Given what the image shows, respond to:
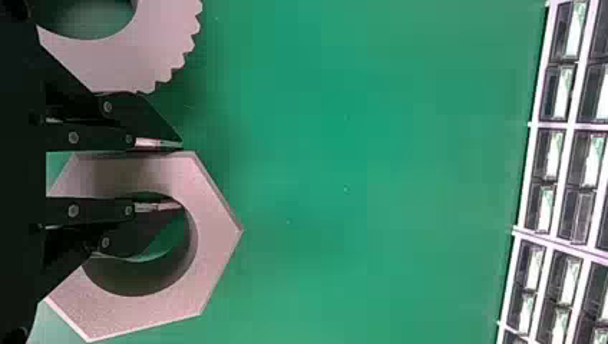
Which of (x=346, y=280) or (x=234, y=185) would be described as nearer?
(x=234, y=185)

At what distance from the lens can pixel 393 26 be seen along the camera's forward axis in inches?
12.07

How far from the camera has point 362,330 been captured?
0.389 m

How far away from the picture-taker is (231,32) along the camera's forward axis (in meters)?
0.254

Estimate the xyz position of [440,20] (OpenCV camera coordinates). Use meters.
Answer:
(0.146, -0.166, 0.331)

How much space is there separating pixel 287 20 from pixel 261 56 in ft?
0.129

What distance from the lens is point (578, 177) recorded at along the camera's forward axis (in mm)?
403

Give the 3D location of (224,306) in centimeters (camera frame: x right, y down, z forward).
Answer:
(-7.8, 12.7, 29.8)

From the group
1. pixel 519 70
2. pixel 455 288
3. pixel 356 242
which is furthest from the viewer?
pixel 455 288

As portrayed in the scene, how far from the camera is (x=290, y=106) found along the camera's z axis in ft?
0.937

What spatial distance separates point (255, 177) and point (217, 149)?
4.3cm

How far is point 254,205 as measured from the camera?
0.954 ft

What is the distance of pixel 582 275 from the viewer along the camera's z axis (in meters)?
0.410

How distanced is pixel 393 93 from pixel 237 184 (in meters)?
0.186

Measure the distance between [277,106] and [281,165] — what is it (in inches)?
2.15

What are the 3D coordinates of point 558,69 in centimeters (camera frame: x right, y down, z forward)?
(33.7, -14.1, 40.8)

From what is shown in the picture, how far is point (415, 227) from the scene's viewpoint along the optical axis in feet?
1.264

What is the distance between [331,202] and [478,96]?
235 mm

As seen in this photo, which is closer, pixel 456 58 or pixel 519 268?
pixel 456 58

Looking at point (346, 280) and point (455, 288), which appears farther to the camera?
point (455, 288)

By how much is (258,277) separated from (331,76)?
0.208 m

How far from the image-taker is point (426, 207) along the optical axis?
0.387 meters

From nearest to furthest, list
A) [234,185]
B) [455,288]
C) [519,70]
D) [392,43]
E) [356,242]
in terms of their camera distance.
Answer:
[234,185], [392,43], [356,242], [519,70], [455,288]
